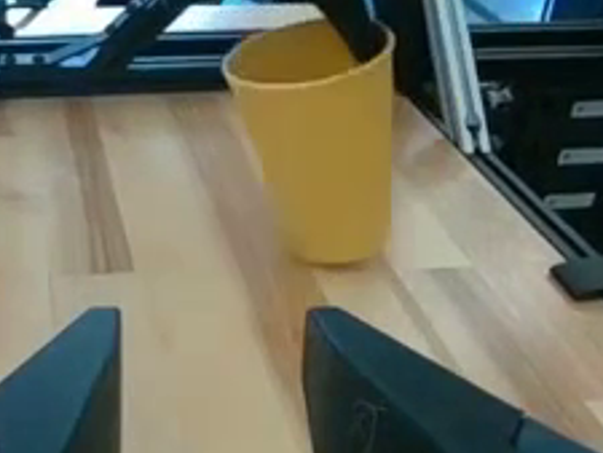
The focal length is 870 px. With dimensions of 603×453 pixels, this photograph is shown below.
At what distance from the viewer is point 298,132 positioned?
409 millimetres

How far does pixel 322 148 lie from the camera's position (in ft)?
1.361

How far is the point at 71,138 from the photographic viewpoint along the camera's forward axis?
21.45 inches

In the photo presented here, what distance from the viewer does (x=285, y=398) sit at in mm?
374

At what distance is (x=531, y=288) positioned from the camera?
0.470m

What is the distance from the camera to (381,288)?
45.2cm

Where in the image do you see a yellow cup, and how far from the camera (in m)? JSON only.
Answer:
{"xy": [320, 138], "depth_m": 0.411}

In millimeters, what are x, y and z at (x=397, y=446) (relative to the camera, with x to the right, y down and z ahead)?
(8, 20, 81)

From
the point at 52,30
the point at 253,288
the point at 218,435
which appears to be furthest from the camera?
the point at 52,30

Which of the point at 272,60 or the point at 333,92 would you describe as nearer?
the point at 333,92

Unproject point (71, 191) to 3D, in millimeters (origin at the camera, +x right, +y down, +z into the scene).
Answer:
(-134, -20, 491)

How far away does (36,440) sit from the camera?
6.8 cm

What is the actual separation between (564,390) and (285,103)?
175mm

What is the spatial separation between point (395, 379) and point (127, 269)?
362 millimetres

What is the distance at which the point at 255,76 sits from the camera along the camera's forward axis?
438 mm

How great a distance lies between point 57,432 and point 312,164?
35.4cm

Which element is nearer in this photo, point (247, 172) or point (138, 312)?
point (138, 312)

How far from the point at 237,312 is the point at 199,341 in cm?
2.9
